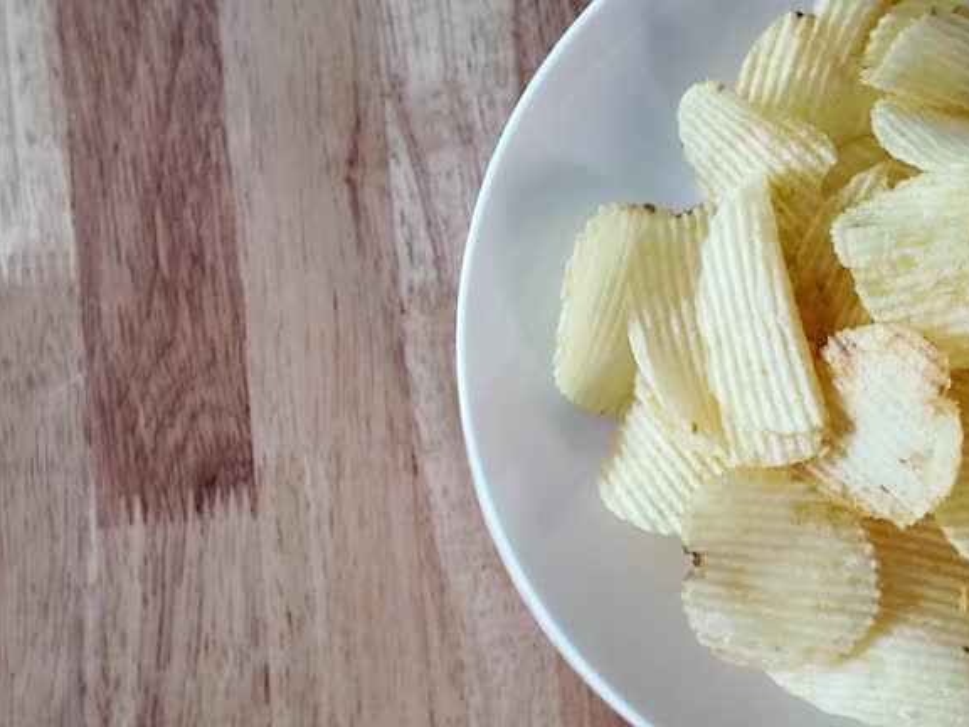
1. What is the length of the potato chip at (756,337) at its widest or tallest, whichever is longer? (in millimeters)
54 millimeters.
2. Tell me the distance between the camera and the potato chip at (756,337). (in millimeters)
365 millimeters.
